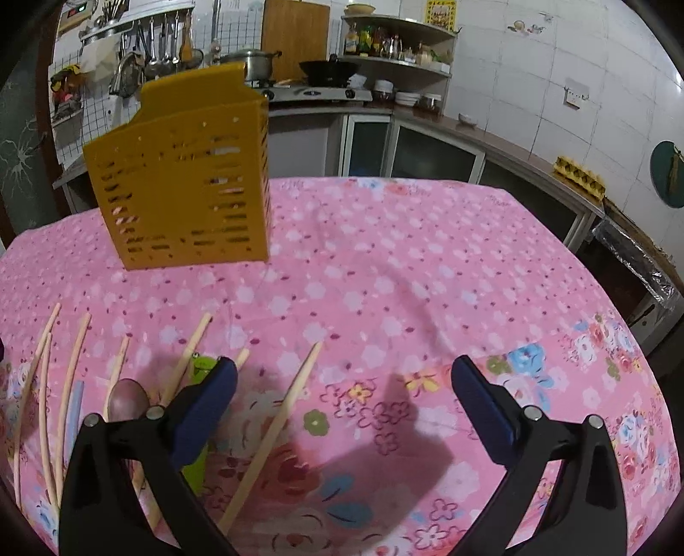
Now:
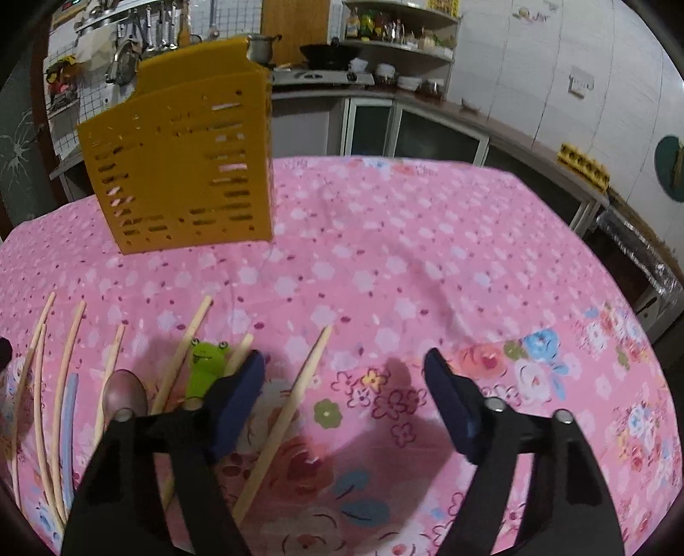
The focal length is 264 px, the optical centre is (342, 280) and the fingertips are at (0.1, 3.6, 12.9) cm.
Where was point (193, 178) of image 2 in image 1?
[193, 201]
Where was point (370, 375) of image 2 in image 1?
[356, 388]
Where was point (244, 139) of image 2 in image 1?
[241, 166]
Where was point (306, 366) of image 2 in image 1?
[297, 379]
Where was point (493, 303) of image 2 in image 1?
[479, 319]
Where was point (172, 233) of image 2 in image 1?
[174, 252]
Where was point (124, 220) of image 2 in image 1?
[127, 238]
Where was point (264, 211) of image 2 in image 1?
[260, 233]
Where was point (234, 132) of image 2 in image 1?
[232, 159]
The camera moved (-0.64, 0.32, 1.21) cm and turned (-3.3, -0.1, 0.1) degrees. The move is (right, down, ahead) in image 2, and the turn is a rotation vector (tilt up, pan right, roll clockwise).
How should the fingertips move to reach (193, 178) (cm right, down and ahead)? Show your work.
Same point in image 1: (193, 201)
Lens distortion: too large to triangulate
Estimated depth ≈ 15.5 cm
Right of the camera ≈ -10.6 cm
Down from the camera ≈ -7.3 cm
Offset = (right, down, depth) - fingertips = (-10.6, -7.3, 15.5) - (0.1, 3.6, 12.9) = (-10.7, -10.9, 2.6) cm
Would the fingertips close on that exact spot? no
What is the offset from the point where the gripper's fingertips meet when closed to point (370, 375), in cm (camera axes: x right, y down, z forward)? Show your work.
Same point in image 1: (356, 388)
Lens distortion: small
With the camera's turn undone = (356, 388) rotated by (3.3, 0.1, -0.1) degrees = (356, 371)
Disparity in x = 356 - 370 = -14 px
Pixels from centre = 356 - 342 = 14 px
Depth = (focal length · move right - pixels from centre · move ahead) / disparity = (264 · (-0.64) - 14 · 1.21) / (-14) = (-168.96 - 16.94) / (-14) = -185.9 / (-14) = 13.3 cm
Right of the camera ≈ 1.5 cm
Down from the camera ≈ 5.0 cm
Offset = (right, down, depth) - fingertips = (1.5, 5.0, 13.3) - (0.1, 3.6, 12.9) = (1.4, 1.4, 0.4) cm
Would the fingertips close on that exact spot? maybe
